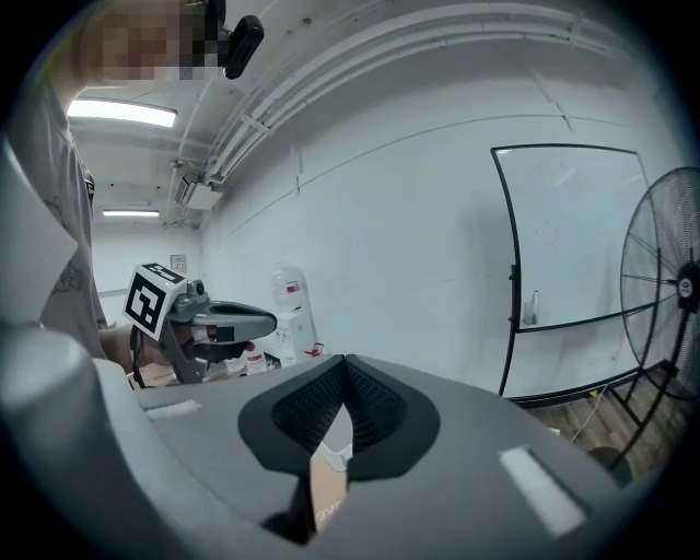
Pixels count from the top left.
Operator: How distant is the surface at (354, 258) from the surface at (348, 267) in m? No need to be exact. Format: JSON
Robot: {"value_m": 0.1}
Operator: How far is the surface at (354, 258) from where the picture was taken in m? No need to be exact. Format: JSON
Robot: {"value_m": 1.3}
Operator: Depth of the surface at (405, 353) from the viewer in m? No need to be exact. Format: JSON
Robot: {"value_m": 1.2}
